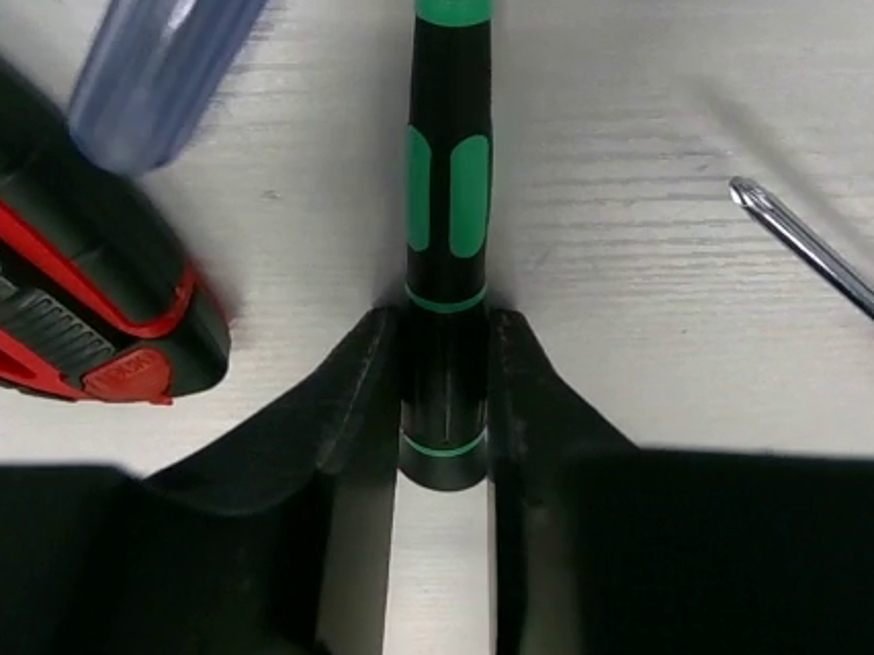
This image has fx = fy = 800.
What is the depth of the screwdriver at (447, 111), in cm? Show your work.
Actual size ≈ 1.1 cm
Edges: (411, 111), (490, 113)
Size in the image = √((490 − 411)² + (113 − 111)²) = 79 px
Depth = focal length × actual size / size in the image = 800 × 1.1 / 79 = 11.1 cm
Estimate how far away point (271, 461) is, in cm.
7.7
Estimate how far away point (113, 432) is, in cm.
16.6
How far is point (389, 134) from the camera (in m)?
0.12
